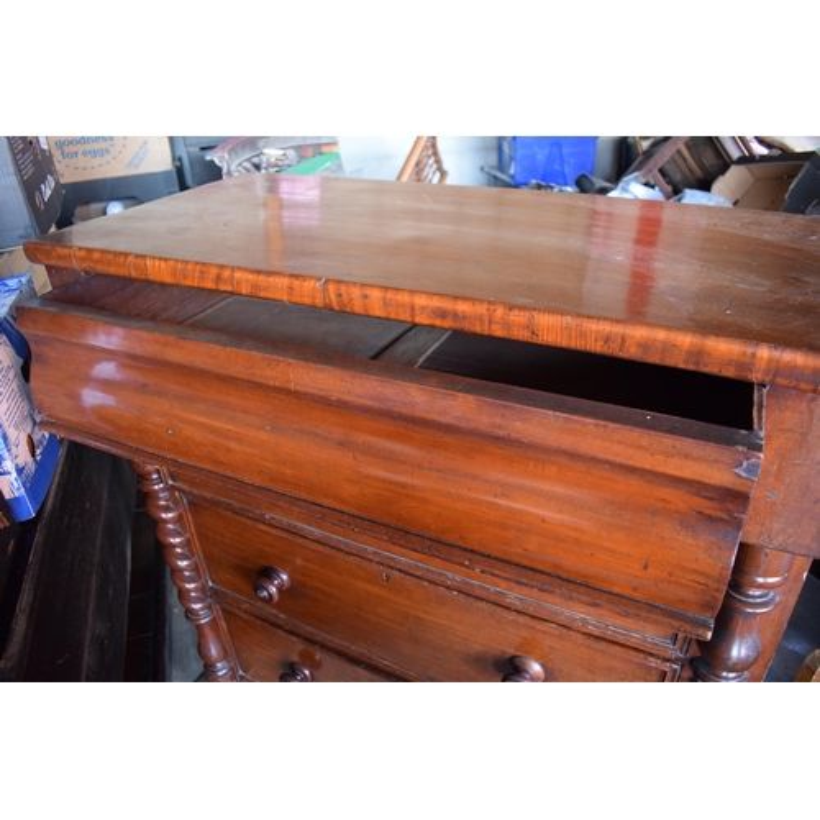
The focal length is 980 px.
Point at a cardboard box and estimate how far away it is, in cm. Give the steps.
Position in the image: (109, 156)
Endpoints: (54, 158), (169, 154)
Apparent span = sqrt((169 - 54)^2 + (158 - 154)^2) = 115 px
Real span: about 32.7 cm
Distance from the camera = focal length * real span / apparent span = 980 * 32.7 / 115 = 278.7 cm
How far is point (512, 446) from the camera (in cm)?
118.3
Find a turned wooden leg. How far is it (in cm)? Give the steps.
Position in the image: (184, 569)
Endpoints: (146, 464), (223, 679)
Apparent span = sqrt((223 - 146)^2 + (679 - 464)^2) = 228 px
Real span: about 38.9 cm
Distance from the camera = focal length * real span / apparent span = 980 * 38.9 / 228 = 167.2 cm
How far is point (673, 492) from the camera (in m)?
1.133
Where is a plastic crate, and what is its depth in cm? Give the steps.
Position in the image: (546, 158)
Endpoints: (499, 159), (594, 156)
Apparent span = sqrt((594 - 499)^2 + (159 - 156)^2) = 95 px
Real span: about 42.3 cm
Distance from the camera = focal length * real span / apparent span = 980 * 42.3 / 95 = 436.4 cm
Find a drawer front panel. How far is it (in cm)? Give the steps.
Position in the image: (425, 458)
Endpoints: (36, 364), (735, 532)
Apparent span = sqrt((735 - 36)^2 + (532 - 364)^2) = 719 px
Real span: about 90.1 cm
Distance from the camera = focal length * real span / apparent span = 980 * 90.1 / 719 = 122.8 cm
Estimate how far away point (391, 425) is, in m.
1.241
